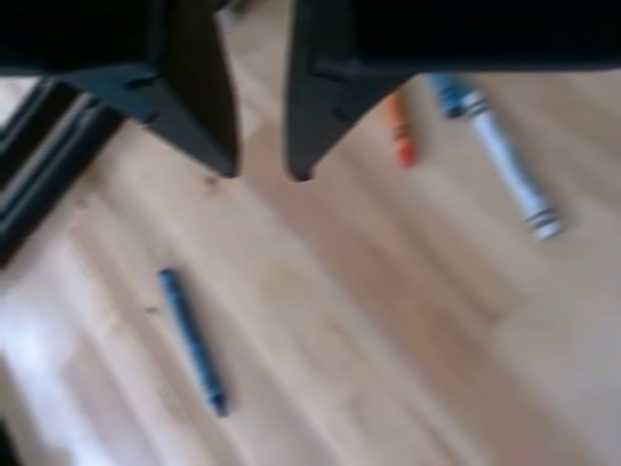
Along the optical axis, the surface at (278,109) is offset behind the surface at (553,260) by 6.4 centimetres.
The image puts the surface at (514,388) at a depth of 18.6 centimetres.
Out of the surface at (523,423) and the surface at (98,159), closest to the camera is the surface at (523,423).
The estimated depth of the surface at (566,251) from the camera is 18.8 centimetres.
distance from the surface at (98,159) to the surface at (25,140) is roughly 6.5 centimetres
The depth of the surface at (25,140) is 30.8 centimetres.
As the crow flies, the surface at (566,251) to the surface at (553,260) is 0.7 centimetres.
